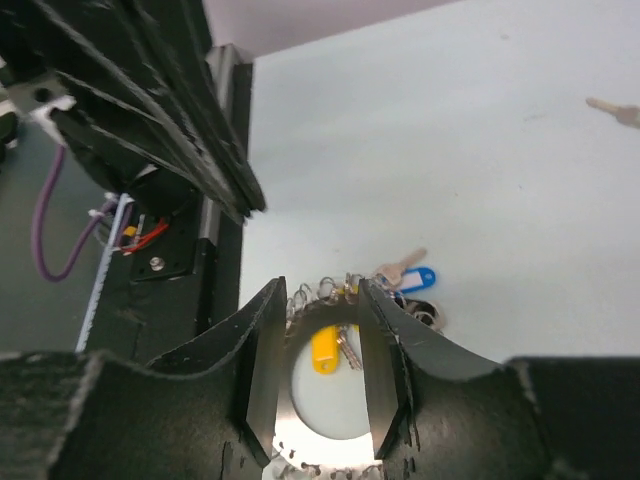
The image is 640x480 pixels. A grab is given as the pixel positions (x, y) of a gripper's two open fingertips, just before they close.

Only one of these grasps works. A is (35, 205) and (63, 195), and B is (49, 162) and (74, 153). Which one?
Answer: A

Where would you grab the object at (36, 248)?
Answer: [[30, 220], [59, 208]]

